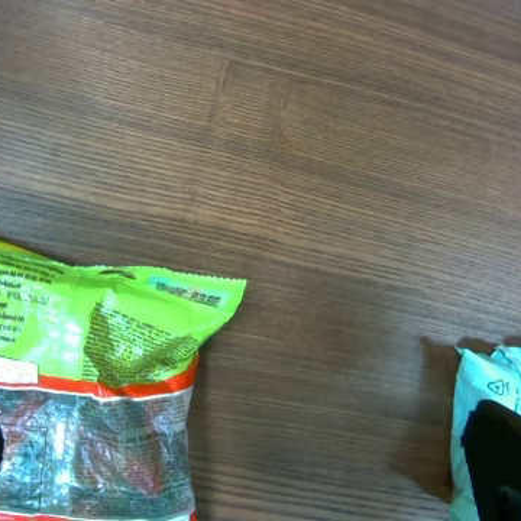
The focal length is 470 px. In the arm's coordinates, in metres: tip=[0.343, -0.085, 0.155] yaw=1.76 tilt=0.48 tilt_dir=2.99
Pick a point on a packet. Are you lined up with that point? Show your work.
Packet: pixel (75, 339)
Spot straight below the gripper: (184, 327)
Gap right in the picture: about -0.050 m
Gap up in the picture: about -0.004 m
Picture right, in the arm's axes = (cos(yaw), sin(yaw)) = (cos(1.76), sin(1.76)) = (-0.188, 0.982)
Picture up, in the arm's axes = (-sin(yaw), cos(yaw)) = (-0.982, -0.188)
Move = gap right * picture right + gap up * picture up = -0.050 * (-0.188, 0.982) + (-0.004) * (-0.982, -0.188) = (0.013, -0.048) m
New position = tip + move = (0.343, -0.085) + (0.013, -0.048) = (0.356, -0.133) m
Distance to move = sqrt(0.013^2 + (-0.048)^2) = 0.050 m
Lined up (within 0.02 m)? 0.050 >= 0.02, so no
